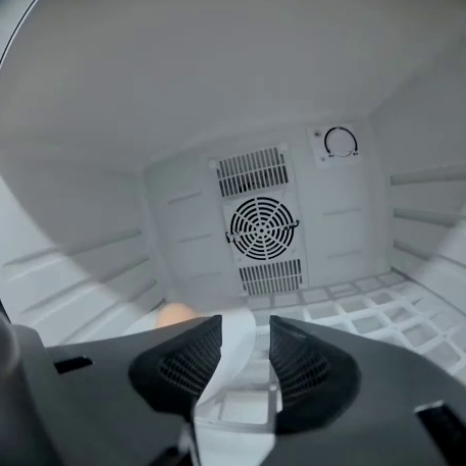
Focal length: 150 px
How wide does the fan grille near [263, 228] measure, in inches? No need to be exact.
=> The width across the fan grille near [263, 228] works out to 3 in.
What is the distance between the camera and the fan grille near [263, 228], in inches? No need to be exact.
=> Relative to the camera, the fan grille near [263, 228] sits at a depth of 8 in.
